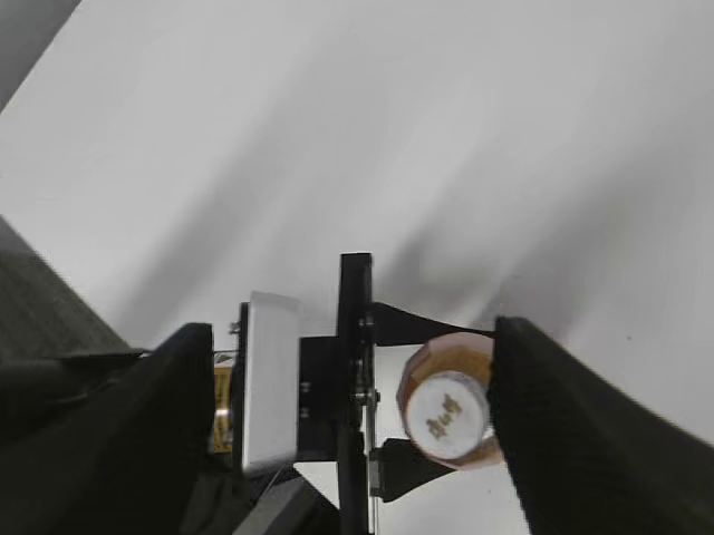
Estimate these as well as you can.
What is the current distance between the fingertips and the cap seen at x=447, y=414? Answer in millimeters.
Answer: approximately 92 mm
